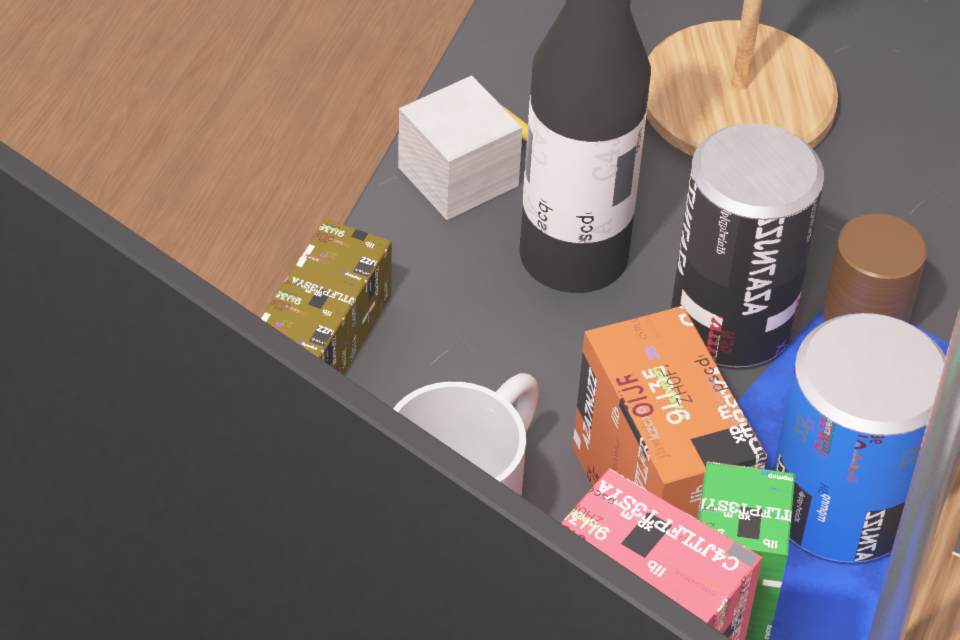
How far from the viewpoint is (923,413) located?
1.137 m

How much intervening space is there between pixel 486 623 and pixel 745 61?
0.768 metres

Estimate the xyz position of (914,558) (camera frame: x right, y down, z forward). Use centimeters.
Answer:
(18.9, 10.4, 107.2)

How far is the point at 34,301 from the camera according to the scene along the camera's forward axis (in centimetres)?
75.1

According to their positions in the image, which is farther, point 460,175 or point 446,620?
point 460,175

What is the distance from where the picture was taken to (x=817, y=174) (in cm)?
121.9

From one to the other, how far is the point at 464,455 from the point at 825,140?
0.326m

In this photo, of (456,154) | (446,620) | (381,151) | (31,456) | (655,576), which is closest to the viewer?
(446,620)

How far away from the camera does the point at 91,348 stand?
29.29 inches

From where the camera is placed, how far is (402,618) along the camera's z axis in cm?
71.2

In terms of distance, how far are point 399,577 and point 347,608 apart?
0.132ft

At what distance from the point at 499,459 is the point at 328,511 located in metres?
0.508

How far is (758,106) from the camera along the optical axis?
1.405 metres

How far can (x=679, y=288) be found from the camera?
1279 mm

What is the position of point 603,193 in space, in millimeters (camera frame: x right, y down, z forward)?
(64, -65, 1269)

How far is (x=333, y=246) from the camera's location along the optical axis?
1.281m

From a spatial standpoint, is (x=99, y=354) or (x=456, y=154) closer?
(x=99, y=354)
